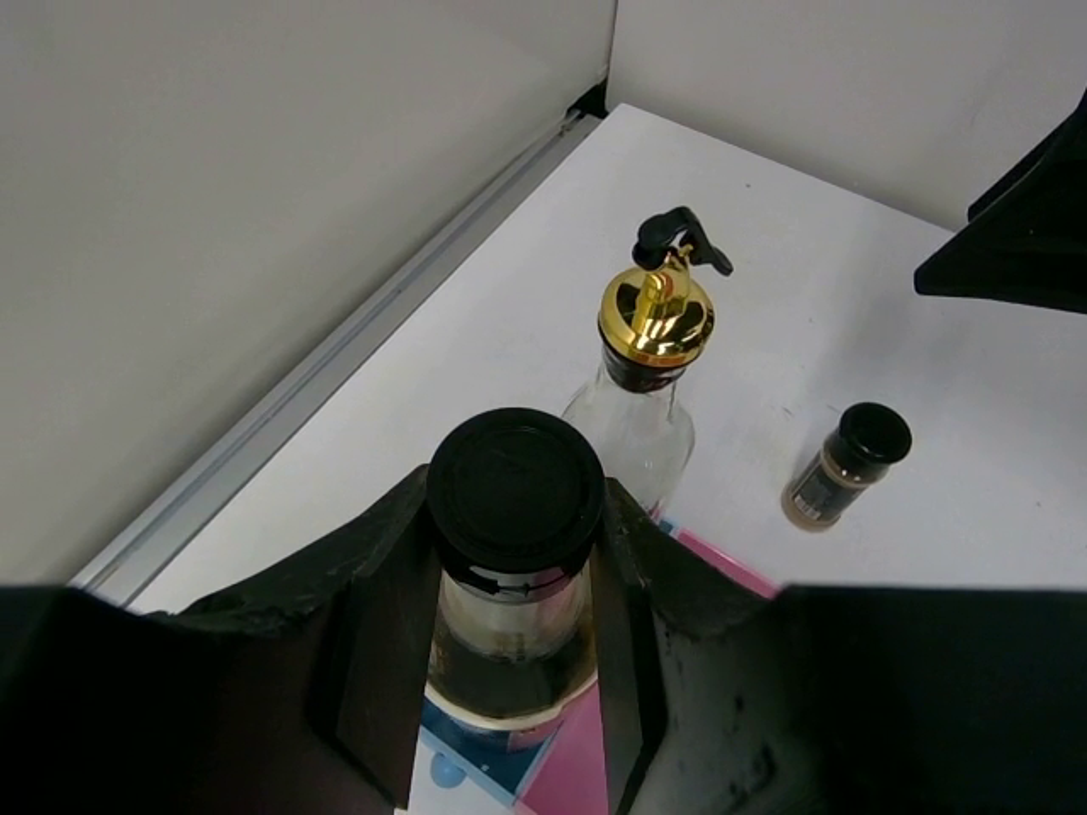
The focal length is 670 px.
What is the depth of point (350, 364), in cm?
52.6
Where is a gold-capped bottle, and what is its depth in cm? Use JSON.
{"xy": [654, 321], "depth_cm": 19.7}
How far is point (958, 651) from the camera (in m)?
0.032
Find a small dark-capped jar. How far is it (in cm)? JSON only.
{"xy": [873, 440], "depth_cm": 37.9}
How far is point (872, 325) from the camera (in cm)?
56.5
